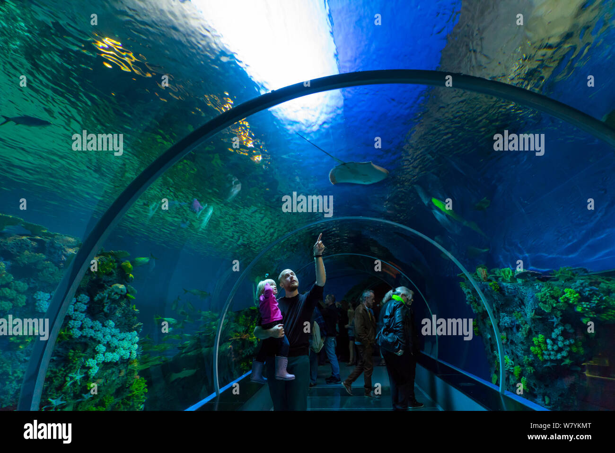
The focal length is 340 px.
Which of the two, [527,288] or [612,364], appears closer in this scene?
[612,364]

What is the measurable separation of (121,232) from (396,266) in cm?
979

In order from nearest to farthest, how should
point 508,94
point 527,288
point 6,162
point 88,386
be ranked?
point 508,94 < point 88,386 < point 6,162 < point 527,288

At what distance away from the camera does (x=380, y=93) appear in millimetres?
4730

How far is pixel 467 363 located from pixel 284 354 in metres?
7.10

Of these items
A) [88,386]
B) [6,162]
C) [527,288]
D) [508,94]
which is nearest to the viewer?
[508,94]

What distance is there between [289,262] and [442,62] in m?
8.27

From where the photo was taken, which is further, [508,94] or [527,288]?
[527,288]

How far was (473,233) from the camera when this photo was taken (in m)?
6.99

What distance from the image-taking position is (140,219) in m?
7.11

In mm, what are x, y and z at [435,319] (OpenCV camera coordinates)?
(4284, 3104, 11508)

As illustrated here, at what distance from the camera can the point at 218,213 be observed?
7.10 metres

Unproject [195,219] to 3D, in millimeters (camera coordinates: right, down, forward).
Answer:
(-2265, -144, 6957)

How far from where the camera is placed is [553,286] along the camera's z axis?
5.80 m

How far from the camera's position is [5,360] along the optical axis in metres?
6.29

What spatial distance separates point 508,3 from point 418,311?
37.1 feet

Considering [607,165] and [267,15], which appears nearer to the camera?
[267,15]

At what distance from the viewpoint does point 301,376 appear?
3.45 metres

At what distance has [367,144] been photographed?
5953 millimetres

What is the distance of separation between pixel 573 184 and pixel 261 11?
4.81 m

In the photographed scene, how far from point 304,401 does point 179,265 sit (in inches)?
162

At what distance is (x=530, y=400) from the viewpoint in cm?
630

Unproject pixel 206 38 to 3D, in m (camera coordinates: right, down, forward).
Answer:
(-1.05, -1.95, 3.57)
